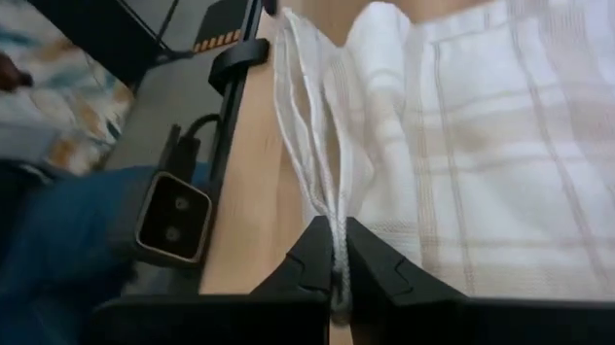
For this image, determine the depth of the spot at 107,129. Answer: 1790 mm
farther from camera: the spot at 162,67 or the spot at 406,100? Answer: the spot at 162,67
Say whether the spot at 589,253 sits closer to the lens than the spot at 572,58 does. Answer: yes
I need the actual distance from the spot at 589,253 to the spot at 406,100, not the on-screen one. Answer: 88 mm
What's the camera depth reading for the spot at 509,16? Answer: 148 mm
Depth to the spot at 478,148, please. Answer: 127 mm
